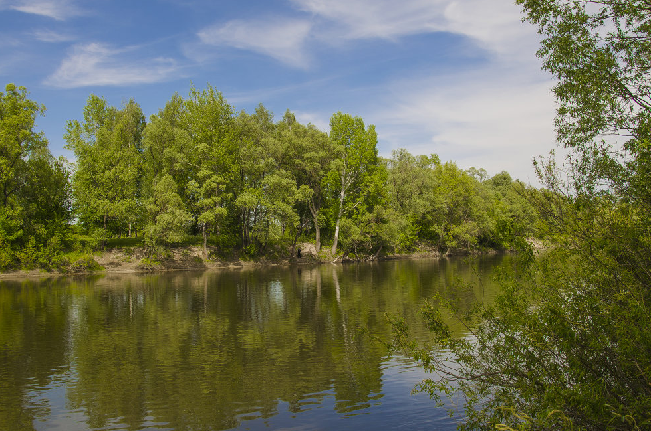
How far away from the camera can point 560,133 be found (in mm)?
9099

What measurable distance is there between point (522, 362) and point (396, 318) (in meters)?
2.26

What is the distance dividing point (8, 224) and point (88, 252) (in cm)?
853

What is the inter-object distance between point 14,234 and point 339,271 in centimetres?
3492

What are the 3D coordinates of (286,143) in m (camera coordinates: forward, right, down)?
(64.02, -5.55, -10.13)

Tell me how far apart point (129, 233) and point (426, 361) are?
220ft

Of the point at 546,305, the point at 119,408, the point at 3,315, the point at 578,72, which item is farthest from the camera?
the point at 3,315

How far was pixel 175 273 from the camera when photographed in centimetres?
5175

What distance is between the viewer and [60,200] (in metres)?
55.1

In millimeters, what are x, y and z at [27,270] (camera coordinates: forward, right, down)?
(47675, -31719, 5868)

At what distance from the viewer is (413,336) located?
1787 cm

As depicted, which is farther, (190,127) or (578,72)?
(190,127)

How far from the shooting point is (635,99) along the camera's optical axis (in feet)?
26.6

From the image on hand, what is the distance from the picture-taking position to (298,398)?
12051mm

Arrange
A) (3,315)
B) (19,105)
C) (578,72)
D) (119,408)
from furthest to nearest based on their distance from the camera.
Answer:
1. (19,105)
2. (3,315)
3. (119,408)
4. (578,72)

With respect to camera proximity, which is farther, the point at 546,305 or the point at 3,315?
the point at 3,315

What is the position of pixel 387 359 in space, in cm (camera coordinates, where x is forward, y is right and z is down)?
(1570, 210, 493)

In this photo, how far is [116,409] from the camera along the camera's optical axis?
37.3 feet

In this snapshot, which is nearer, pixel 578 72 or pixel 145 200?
pixel 578 72

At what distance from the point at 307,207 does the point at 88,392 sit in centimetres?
6068

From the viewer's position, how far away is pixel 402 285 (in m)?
34.9

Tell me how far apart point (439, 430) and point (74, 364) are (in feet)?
39.6

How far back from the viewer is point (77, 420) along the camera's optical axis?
10.7 meters
